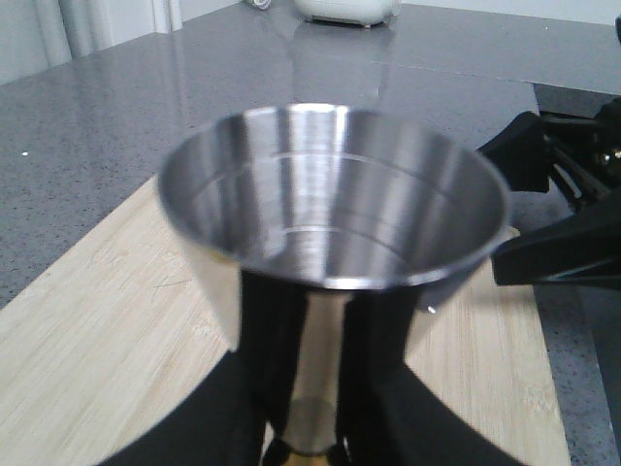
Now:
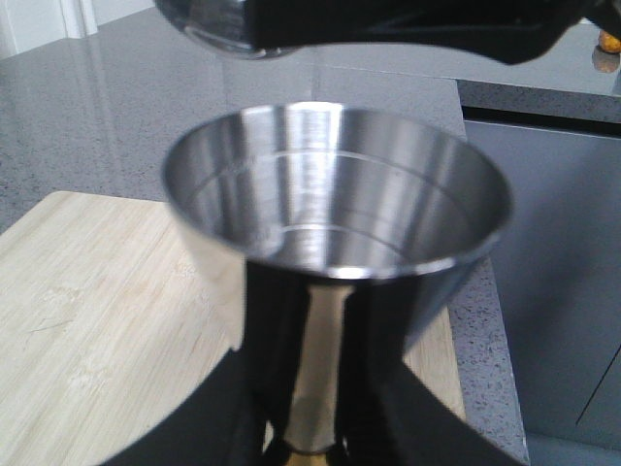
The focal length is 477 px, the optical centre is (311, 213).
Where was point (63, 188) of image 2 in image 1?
hidden
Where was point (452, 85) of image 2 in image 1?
[529, 89]
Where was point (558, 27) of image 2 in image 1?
moved
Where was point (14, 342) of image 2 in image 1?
[143, 294]
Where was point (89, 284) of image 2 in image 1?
hidden
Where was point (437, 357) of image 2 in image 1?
[526, 341]
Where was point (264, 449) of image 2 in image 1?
on the gripper
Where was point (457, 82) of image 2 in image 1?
[533, 85]
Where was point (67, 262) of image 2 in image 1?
hidden
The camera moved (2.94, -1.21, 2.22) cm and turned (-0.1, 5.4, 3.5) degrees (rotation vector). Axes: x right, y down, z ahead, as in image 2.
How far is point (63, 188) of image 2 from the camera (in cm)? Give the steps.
Same point in image 1: hidden, so can't triangulate
Estimated depth ≈ 39.1 cm
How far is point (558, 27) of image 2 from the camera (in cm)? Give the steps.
Same point in image 1: it moved, so can't triangulate
Estimated depth ≈ 10.8 cm
